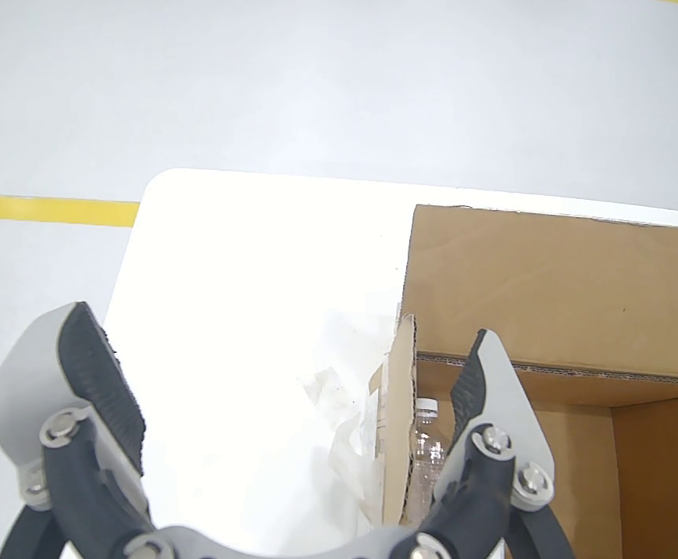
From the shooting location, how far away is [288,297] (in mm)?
503

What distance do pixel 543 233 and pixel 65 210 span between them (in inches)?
56.90

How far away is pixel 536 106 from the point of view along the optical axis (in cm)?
149.8

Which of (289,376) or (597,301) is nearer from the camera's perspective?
(597,301)

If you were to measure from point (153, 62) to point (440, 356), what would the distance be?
1739 millimetres

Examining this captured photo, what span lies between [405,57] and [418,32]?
0.525 feet

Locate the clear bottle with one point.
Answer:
[428,444]

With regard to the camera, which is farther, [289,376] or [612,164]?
[612,164]

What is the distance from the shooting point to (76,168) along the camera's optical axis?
1.274m

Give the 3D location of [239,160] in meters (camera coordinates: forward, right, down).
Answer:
(1.326, -0.353, -0.424)

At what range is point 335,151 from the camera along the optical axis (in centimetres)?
136.4

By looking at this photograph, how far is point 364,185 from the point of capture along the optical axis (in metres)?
0.580

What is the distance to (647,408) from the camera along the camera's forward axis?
16.23 inches

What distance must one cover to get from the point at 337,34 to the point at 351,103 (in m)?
0.376

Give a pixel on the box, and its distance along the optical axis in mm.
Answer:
(585,287), 315 mm

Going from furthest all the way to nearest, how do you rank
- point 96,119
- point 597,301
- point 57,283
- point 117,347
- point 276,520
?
point 96,119, point 57,283, point 117,347, point 276,520, point 597,301

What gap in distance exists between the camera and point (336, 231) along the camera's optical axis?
0.547 m

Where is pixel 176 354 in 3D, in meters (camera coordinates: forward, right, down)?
(0.460, -0.212, 0.098)

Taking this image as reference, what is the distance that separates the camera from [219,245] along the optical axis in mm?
526
